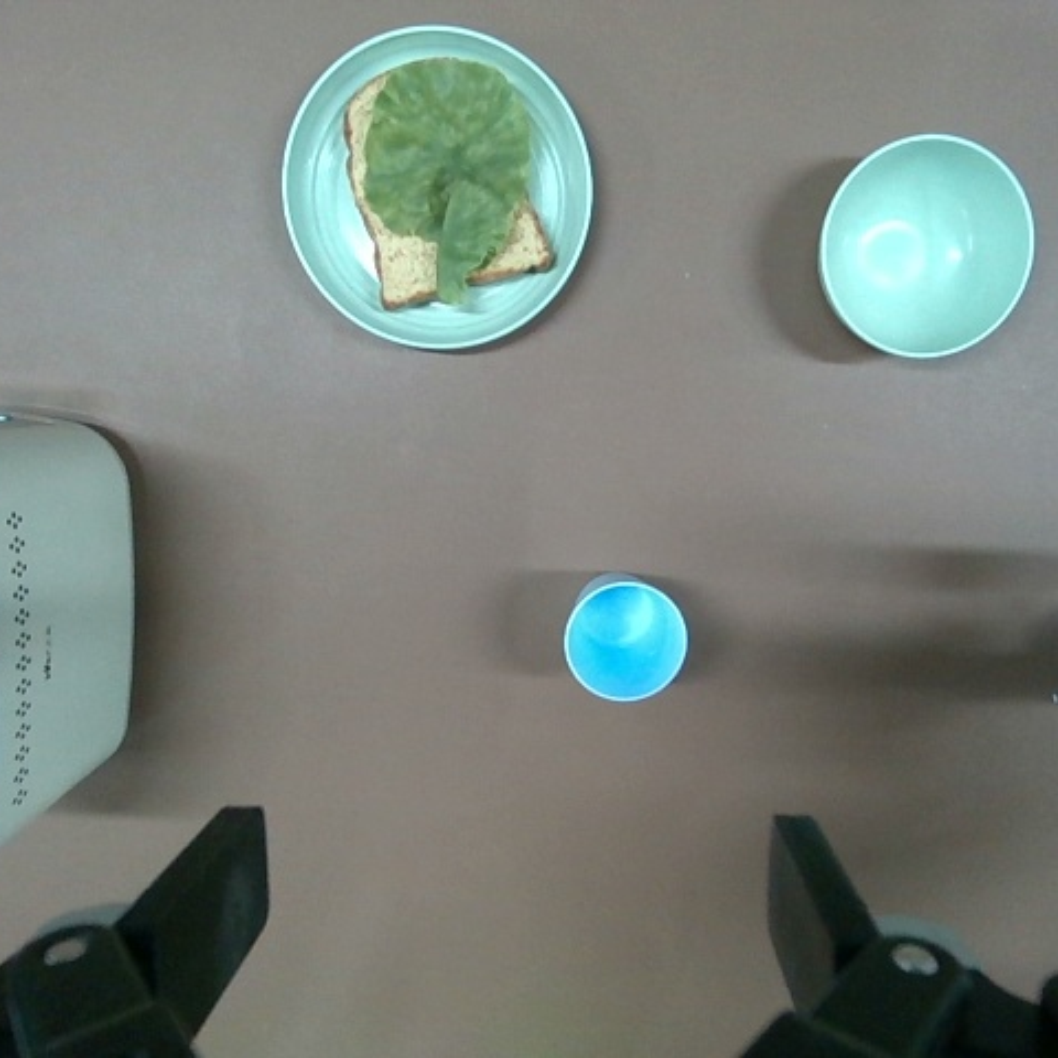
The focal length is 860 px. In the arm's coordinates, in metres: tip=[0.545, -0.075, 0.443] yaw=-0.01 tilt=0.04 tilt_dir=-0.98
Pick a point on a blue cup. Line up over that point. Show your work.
Blue cup: pixel (627, 638)
Where the gripper would land: (544, 549)
Error right in the image: about 0.057 m
Error up in the image: about -0.063 m
Image right, in the arm's axes = (cos(yaw), sin(yaw)) = (cos(-0.01), sin(-0.01)) = (1.000, -0.010)
Image up, in the arm's axes = (-sin(yaw), cos(yaw)) = (0.010, 1.000)
Move = error right * image right + error up * image up = 0.057 * (1.000, -0.010) + (-0.063) * (0.010, 1.000) = (0.056, -0.064) m
Target = tip + move = (0.545, -0.075) + (0.056, -0.064) = (0.601, -0.139) m
Length of the move = sqrt(0.056^2 + (-0.064)^2) = 0.085 m
Lined up before moving (within 0.02 m)? 0.085 >= 0.02, so no
